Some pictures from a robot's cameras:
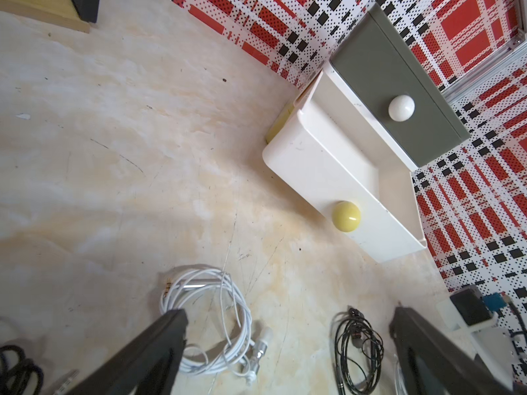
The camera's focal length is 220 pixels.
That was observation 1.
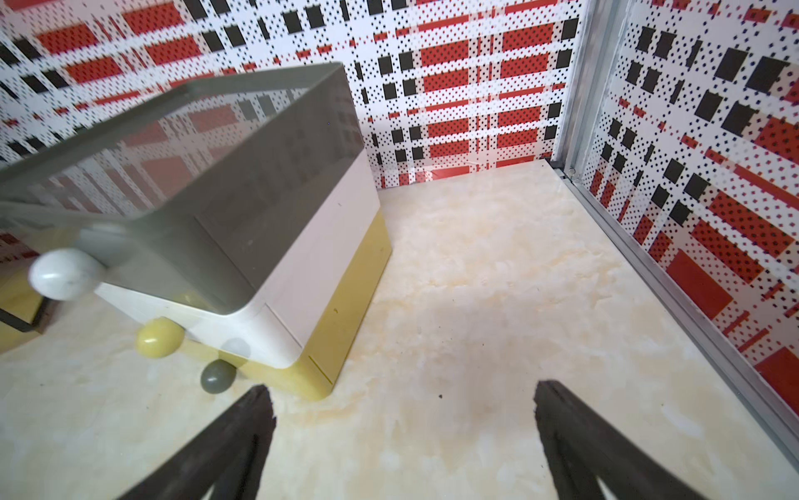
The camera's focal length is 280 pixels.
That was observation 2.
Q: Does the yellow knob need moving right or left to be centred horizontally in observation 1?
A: left
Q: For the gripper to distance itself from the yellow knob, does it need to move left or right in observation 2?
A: right
